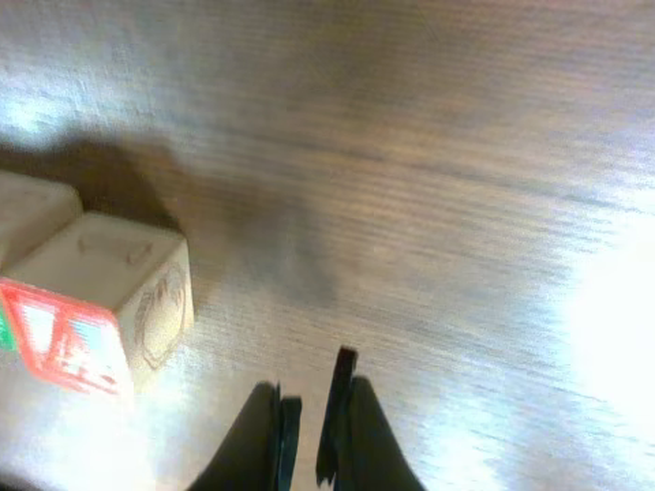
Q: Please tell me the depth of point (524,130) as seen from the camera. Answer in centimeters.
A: 7.8 centimeters
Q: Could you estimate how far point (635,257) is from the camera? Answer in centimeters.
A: 8.6 centimeters
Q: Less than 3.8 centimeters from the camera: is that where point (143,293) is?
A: no
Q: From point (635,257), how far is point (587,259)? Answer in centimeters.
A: 0.7 centimeters
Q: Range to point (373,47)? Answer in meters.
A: 0.075 meters
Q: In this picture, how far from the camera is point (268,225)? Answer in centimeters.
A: 10.1 centimeters
